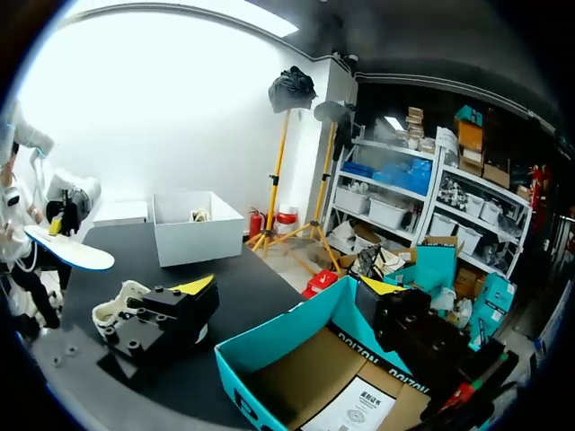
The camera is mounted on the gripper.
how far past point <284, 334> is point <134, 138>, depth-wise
Depth difference is 0.81 metres.
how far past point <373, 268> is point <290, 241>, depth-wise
Depth difference is 0.91 metres.
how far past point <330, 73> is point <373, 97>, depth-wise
Depth difference is 0.38 metres.
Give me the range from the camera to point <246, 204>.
I'd estimate 2.09 metres.
